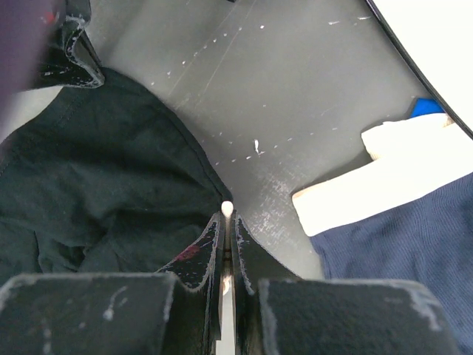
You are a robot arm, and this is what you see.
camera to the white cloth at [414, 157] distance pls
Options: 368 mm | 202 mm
202 mm
